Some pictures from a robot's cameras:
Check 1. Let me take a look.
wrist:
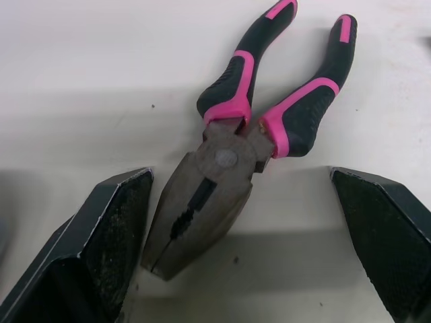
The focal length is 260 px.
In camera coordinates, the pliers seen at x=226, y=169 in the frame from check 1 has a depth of 8.5 cm.
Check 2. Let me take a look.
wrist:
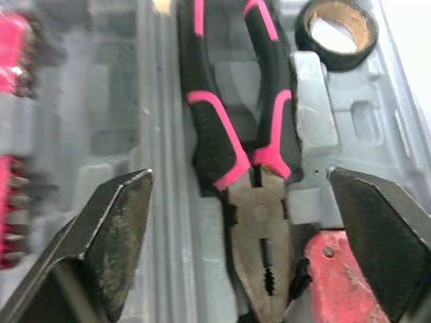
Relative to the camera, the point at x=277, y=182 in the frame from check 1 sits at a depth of 10.3 cm.
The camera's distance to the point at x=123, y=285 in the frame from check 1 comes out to 7.3 cm.
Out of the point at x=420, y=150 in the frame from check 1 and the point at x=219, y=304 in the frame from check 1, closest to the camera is the point at x=219, y=304 in the frame from check 1.
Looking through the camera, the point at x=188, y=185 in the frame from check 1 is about 8.3 cm away.
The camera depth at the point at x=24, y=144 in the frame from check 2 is 12.6 cm.
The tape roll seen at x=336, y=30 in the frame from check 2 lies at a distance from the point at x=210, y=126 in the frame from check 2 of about 9.4 cm.
